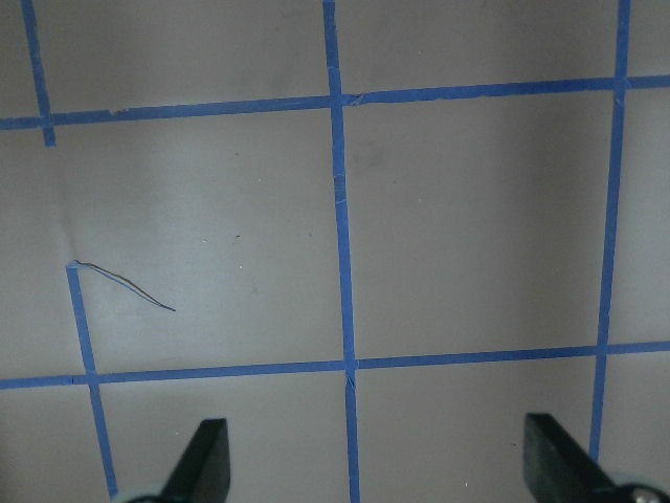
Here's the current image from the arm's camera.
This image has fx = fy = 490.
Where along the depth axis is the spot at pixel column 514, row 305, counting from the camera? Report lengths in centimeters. around 45.1 cm
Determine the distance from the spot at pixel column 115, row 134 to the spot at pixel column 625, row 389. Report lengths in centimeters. around 52.7 cm
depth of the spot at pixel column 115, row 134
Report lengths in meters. around 0.415 m
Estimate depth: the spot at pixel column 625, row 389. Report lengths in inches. around 18.5 in
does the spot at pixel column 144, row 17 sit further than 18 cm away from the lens yep
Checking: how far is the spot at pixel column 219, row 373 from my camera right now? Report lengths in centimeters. around 46.6 cm
